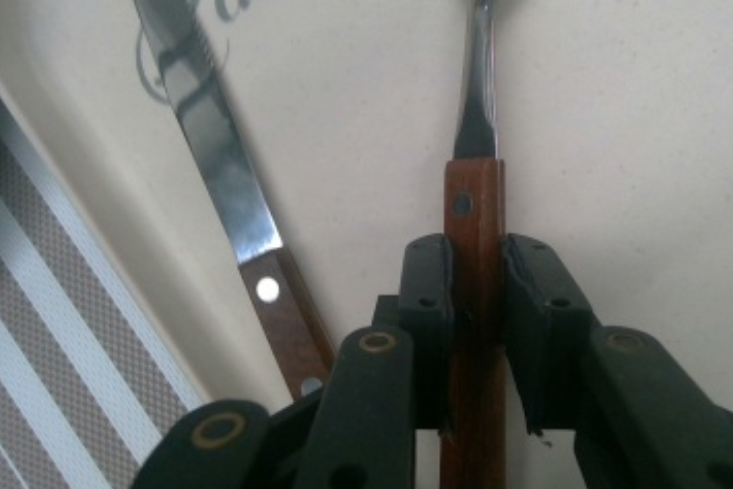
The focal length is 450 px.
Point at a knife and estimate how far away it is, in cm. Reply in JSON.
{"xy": [292, 322], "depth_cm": 11.6}
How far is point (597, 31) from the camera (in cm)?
11.4
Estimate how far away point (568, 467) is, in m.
0.114
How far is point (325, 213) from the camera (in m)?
0.122
